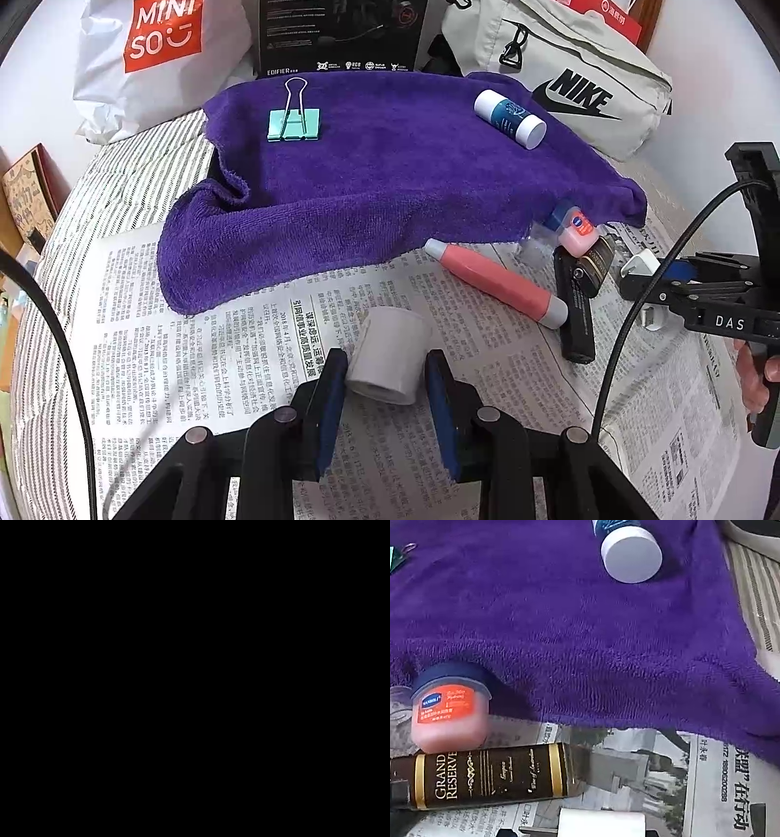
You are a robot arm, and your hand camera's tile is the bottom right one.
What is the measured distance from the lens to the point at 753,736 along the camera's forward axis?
5.03 inches

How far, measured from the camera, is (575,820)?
0.331 feet

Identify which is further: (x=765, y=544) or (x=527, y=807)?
(x=765, y=544)

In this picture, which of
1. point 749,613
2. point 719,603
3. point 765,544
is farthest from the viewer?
point 765,544

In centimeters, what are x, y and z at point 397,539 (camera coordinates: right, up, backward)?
(-18.8, 15.6, -29.1)

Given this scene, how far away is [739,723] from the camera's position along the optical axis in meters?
0.12

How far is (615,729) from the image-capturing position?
0.15 meters

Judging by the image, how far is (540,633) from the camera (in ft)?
0.60

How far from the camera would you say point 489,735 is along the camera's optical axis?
0.15 meters

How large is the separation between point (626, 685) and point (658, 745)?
1.33 inches

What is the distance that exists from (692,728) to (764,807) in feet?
0.15

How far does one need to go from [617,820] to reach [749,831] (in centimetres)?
6.1

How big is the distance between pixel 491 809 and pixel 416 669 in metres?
0.07

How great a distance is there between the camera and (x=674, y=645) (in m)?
0.17

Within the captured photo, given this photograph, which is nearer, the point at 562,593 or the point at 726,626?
the point at 726,626

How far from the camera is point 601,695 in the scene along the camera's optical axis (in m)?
0.14

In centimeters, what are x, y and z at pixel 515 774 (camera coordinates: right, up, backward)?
(-2.7, -3.6, -12.4)

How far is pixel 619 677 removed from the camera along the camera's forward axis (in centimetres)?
12.6

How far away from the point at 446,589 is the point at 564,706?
0.14 metres

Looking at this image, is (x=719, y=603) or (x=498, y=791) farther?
(x=719, y=603)

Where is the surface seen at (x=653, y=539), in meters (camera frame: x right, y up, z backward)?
(0.040, 0.086, -0.190)

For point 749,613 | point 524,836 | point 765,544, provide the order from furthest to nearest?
point 765,544, point 749,613, point 524,836

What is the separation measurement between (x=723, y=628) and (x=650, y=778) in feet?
0.24
